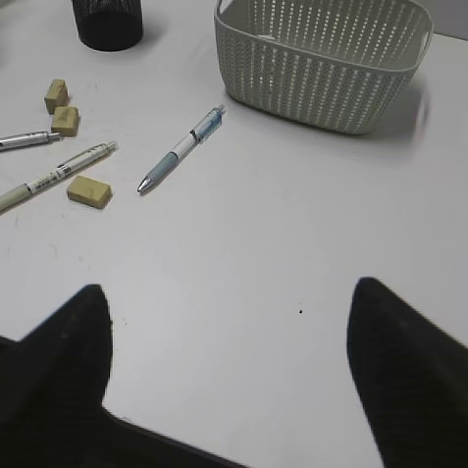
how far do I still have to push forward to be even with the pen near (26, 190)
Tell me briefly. Estimated 11.8 inches.
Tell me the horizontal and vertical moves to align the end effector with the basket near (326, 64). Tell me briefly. 3.6 inches to the right and 0.7 inches up.
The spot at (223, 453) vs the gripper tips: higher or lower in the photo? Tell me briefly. The spot at (223, 453) is lower in the photo.
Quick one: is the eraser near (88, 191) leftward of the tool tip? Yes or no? yes
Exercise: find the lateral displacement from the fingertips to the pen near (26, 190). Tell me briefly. Close to 6.8 inches to the left.
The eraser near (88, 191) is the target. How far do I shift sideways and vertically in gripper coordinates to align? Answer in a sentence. It's 4.8 inches to the left and 3.2 inches down.
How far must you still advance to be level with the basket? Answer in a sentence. The basket is 14.0 inches ahead.
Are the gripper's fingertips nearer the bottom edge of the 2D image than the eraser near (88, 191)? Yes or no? Yes.
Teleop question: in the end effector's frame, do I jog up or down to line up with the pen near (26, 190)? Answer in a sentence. In the end effector's frame, the vertical direction toward the pen near (26, 190) is down.
